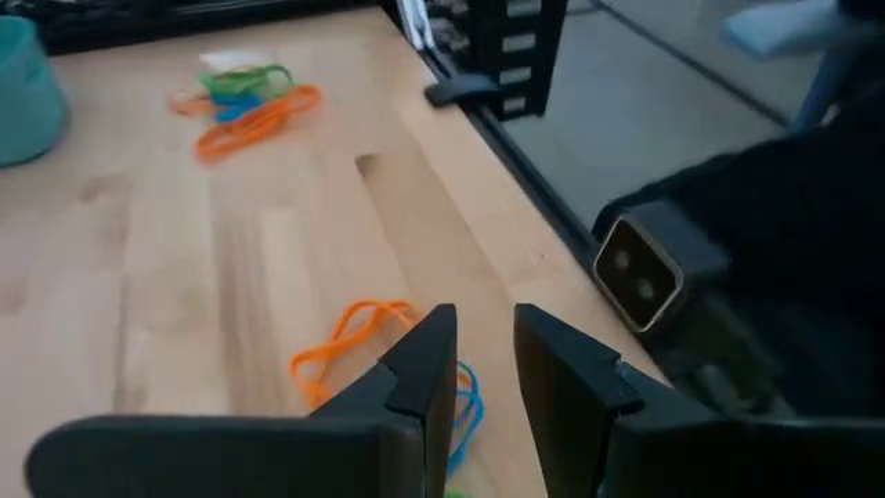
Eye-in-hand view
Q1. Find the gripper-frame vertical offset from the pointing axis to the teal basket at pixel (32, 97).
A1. 52 millimetres up

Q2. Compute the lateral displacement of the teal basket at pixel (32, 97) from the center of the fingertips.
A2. 283 millimetres to the left

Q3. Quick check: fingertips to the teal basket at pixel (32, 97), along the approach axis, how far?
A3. 211 millimetres

